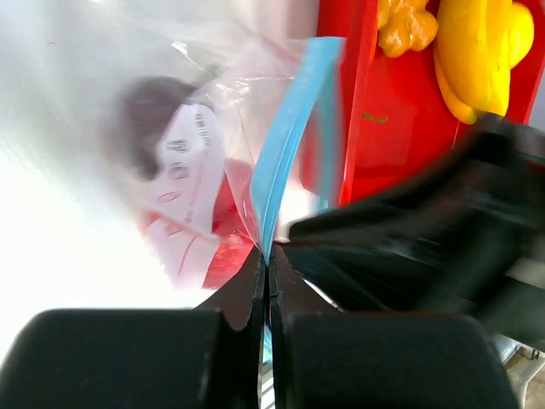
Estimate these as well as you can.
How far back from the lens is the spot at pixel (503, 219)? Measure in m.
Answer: Close to 0.100 meters.
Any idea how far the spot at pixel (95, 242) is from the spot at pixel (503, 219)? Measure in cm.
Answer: Best guess: 25.5 centimeters.
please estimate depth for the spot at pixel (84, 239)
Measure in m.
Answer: The spot at pixel (84, 239) sits about 0.246 meters away.
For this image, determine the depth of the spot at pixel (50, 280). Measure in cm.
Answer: Looks like 24.1 centimeters.
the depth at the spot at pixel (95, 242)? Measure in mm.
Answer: Depth: 250 millimeters.
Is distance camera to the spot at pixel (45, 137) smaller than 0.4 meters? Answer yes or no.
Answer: Yes
